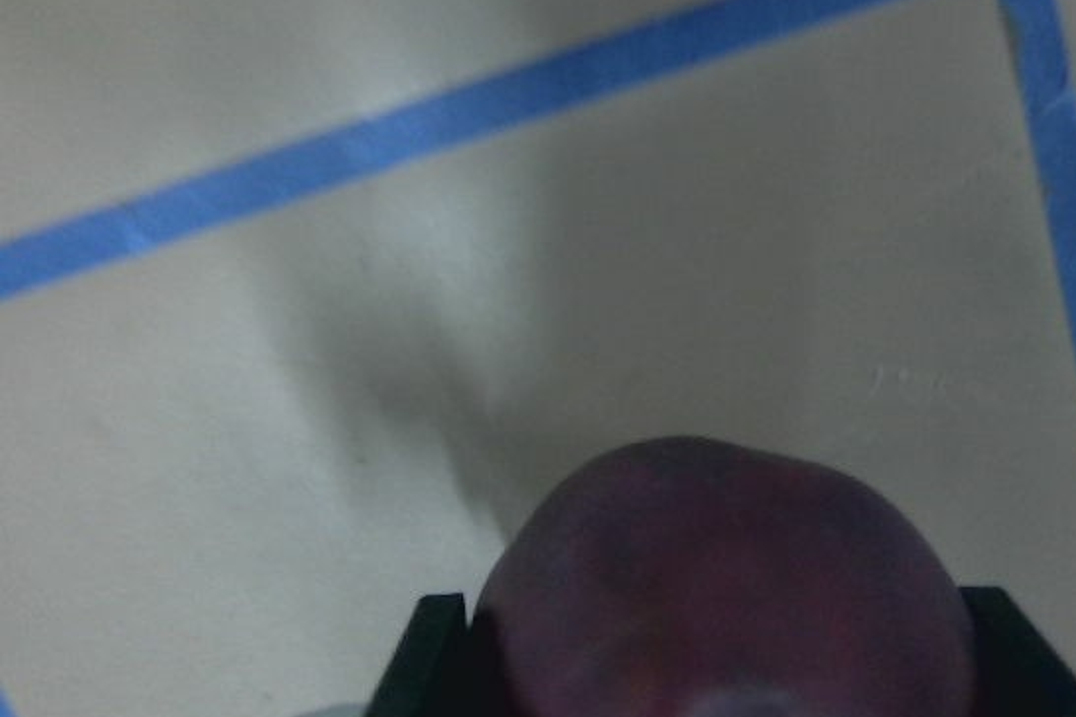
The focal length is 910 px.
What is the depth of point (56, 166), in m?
0.161
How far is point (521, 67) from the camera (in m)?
0.162
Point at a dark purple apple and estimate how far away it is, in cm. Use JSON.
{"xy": [706, 599], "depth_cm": 12.5}
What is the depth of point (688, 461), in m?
0.151
